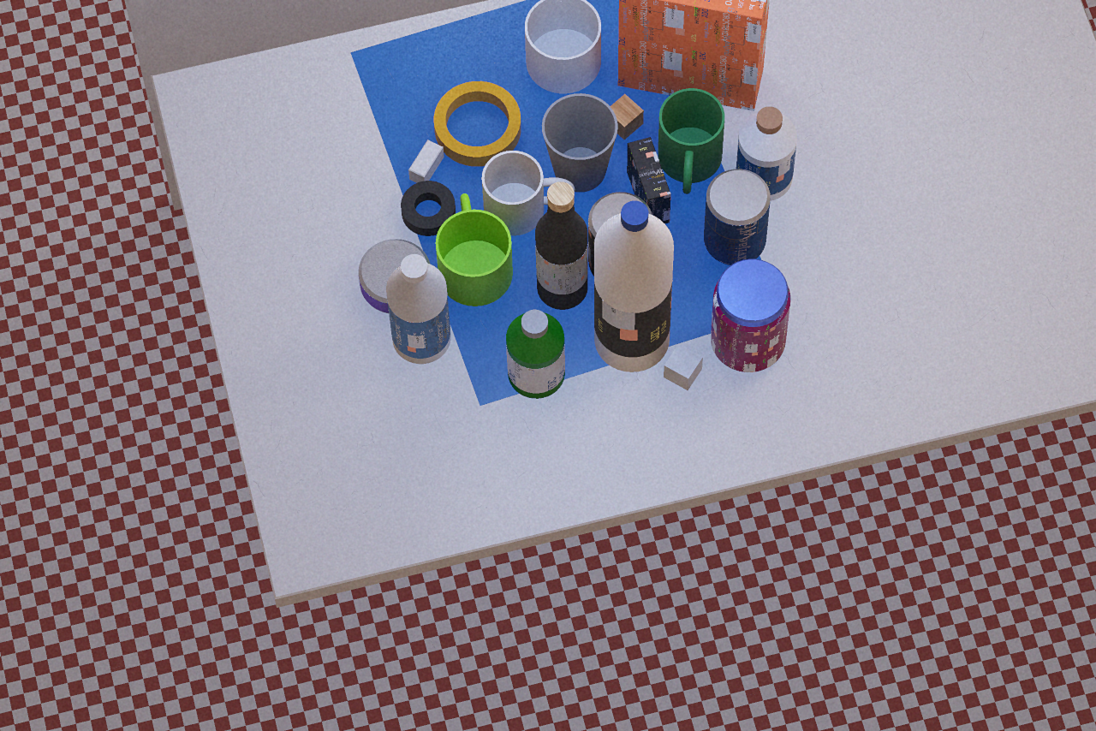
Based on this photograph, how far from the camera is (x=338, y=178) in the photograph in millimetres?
4070

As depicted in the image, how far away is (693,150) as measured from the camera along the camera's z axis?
3988 millimetres

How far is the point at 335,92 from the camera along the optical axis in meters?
4.12

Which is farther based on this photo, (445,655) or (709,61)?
(445,655)

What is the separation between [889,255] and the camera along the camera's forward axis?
13.178ft

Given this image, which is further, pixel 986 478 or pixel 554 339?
pixel 986 478

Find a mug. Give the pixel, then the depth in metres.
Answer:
[474,256], 4.018 metres

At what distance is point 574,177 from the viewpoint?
4.01m

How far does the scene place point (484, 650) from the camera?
4.52m

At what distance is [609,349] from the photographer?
3.92 meters

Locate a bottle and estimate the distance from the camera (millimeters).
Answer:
(535, 354), 3852 millimeters

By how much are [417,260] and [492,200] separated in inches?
7.56

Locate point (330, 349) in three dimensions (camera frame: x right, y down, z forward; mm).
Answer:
(-253, -18, 3973)

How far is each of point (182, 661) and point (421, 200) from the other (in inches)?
32.45

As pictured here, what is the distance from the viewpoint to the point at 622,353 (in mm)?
3913

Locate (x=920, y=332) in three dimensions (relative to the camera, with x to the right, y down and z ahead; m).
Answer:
(0.434, -0.038, 3.973)

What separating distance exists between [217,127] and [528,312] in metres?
0.51

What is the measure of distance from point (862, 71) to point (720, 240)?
32.1cm
